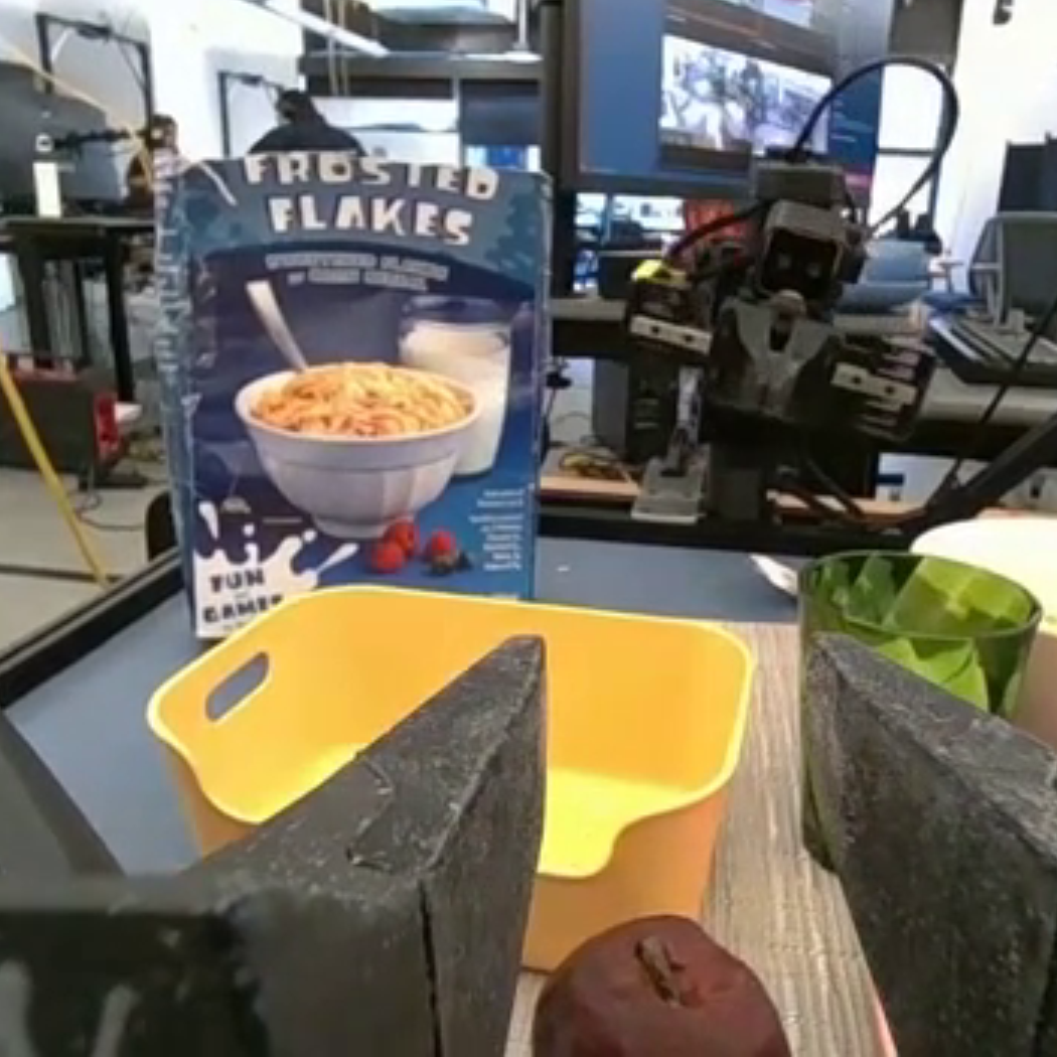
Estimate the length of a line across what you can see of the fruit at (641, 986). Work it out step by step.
Physical size ≈ 5.1 cm
Opposite edges: (545, 986), (762, 986)
Size in the image = 762 - 545 = 217 px
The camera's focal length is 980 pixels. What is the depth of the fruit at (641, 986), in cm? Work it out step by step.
Distance = focal length * physical size / size in the image = 980 * 5.1 / 217 = 23.0 cm
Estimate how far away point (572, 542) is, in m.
0.753
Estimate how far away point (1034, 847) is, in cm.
6.2
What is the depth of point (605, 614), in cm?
41.8
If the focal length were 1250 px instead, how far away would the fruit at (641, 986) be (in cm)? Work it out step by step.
Distance = focal length * physical size / size in the image = 1250 * 5.1 / 217 = 29.4 cm
